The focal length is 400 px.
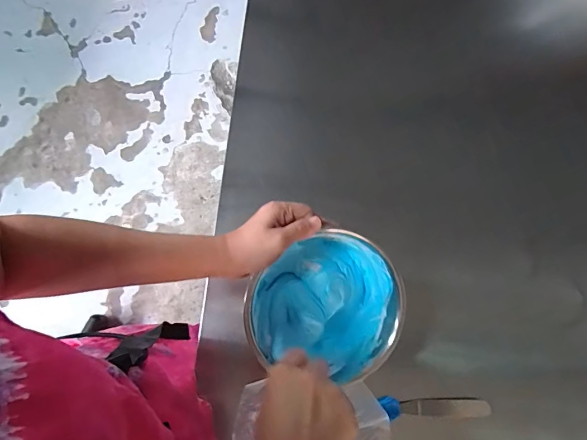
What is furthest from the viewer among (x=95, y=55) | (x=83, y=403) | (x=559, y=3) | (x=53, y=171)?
(x=95, y=55)

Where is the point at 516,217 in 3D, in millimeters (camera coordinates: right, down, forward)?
(927, -10, 1645)

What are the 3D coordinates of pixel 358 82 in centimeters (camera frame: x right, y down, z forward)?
(25.1, -52.8, 152.0)

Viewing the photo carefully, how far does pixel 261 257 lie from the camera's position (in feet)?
1.25

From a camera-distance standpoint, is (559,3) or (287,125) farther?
(287,125)

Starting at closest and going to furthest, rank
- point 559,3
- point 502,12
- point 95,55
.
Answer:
1. point 559,3
2. point 502,12
3. point 95,55

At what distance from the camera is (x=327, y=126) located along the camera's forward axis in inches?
64.93

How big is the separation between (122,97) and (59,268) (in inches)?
48.54

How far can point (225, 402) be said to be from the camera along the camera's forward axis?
51.1 centimetres

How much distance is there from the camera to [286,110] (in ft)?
5.46

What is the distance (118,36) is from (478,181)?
5.169 ft

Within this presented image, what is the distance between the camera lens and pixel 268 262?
386 millimetres

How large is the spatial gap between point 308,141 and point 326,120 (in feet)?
0.39

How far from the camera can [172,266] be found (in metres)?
0.38

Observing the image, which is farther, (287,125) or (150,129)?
(287,125)

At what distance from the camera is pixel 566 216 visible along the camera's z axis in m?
1.58

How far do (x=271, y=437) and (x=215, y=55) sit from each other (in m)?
1.46

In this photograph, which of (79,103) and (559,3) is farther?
(79,103)

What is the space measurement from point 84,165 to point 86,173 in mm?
34

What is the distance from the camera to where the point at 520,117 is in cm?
170.7

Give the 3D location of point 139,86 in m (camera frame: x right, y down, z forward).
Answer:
(-0.556, -0.482, 1.430)

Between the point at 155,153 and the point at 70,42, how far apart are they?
22.18 inches

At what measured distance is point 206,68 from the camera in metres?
1.47
